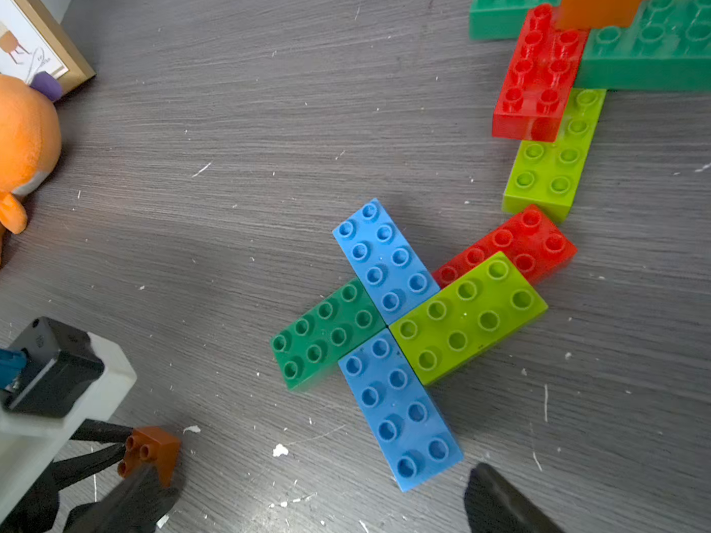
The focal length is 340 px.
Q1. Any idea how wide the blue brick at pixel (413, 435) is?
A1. 3 centimetres

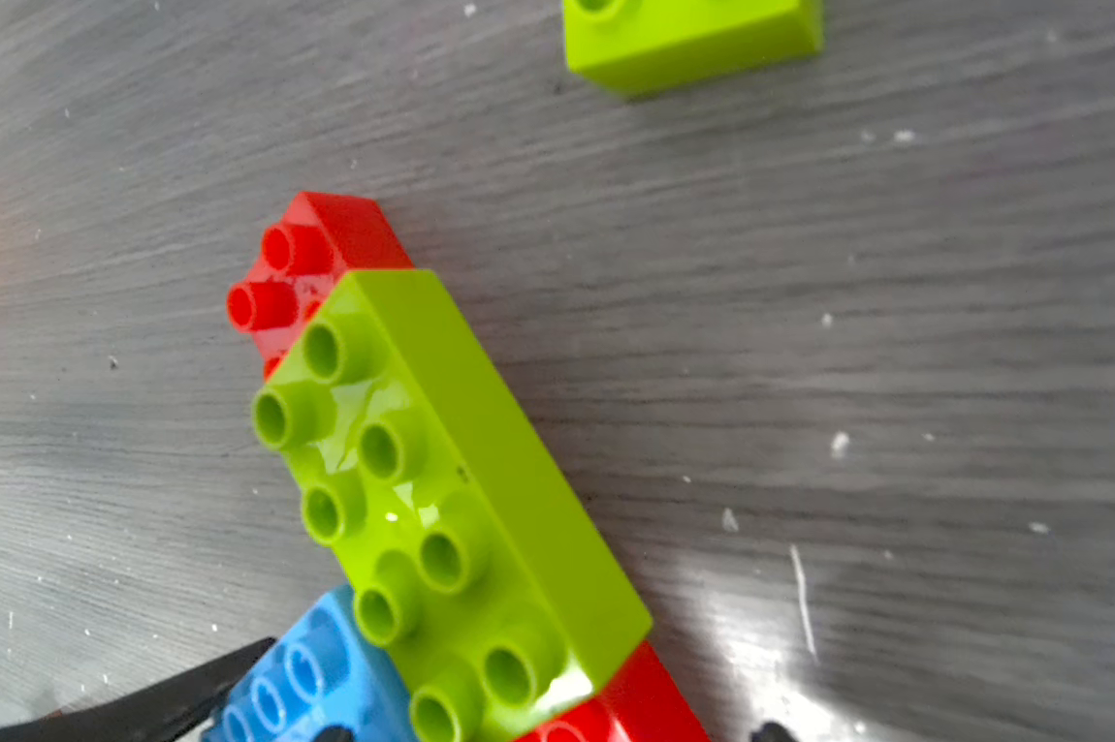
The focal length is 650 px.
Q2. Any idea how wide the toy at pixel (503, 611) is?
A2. 4 centimetres

